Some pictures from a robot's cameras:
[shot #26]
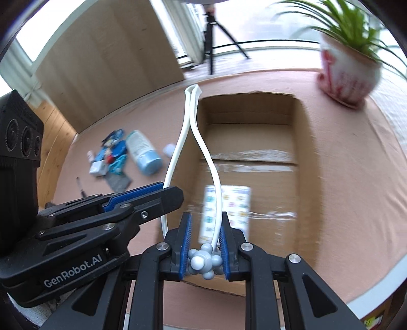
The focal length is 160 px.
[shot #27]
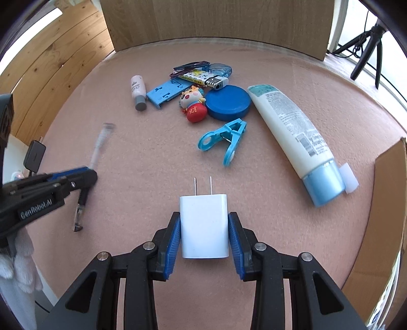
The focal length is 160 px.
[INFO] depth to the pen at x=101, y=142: 19 cm
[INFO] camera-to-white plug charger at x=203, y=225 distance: 11 cm
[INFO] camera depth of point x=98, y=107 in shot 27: 22 cm
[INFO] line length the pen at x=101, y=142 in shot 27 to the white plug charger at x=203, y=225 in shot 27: 19 cm
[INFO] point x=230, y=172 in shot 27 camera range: 15 cm
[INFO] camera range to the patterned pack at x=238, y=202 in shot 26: 19 cm
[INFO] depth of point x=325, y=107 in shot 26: 25 cm
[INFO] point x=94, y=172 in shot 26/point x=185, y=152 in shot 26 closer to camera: point x=185, y=152 in shot 26
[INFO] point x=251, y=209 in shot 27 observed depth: 13 cm
